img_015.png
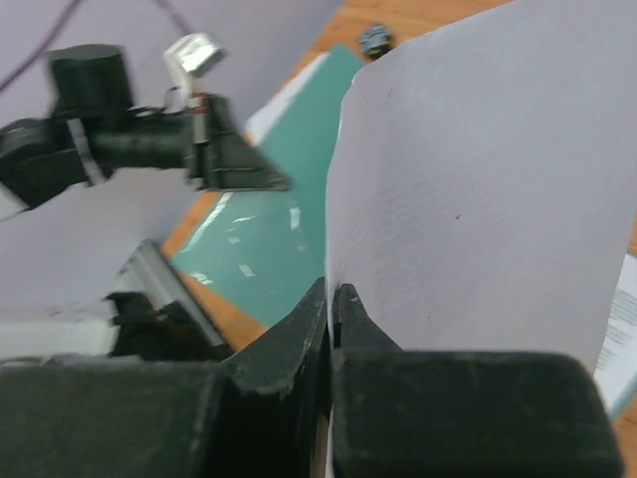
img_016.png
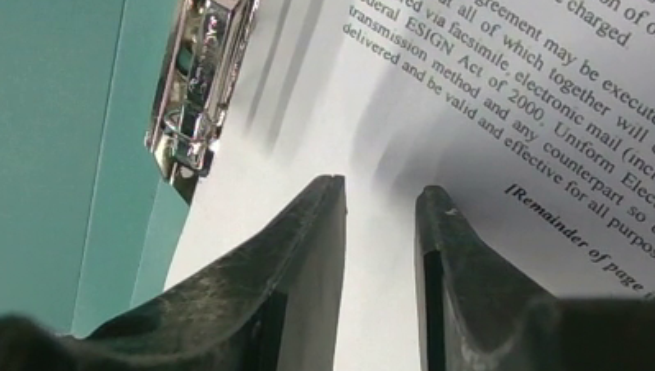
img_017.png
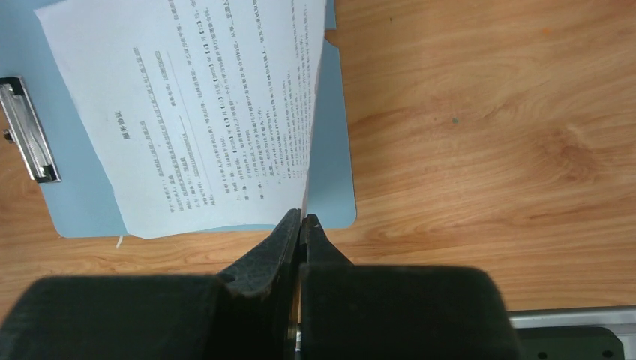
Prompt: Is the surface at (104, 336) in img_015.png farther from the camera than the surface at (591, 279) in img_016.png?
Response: Yes

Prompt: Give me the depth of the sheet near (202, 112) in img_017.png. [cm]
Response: 26.6 cm

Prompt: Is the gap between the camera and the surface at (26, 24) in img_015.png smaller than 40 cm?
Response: No

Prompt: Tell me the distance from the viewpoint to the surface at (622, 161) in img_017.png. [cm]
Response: 20.4 cm

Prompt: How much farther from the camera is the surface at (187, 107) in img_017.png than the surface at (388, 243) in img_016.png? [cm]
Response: 10.7 cm

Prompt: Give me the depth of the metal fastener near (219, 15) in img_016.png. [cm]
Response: 15.7 cm

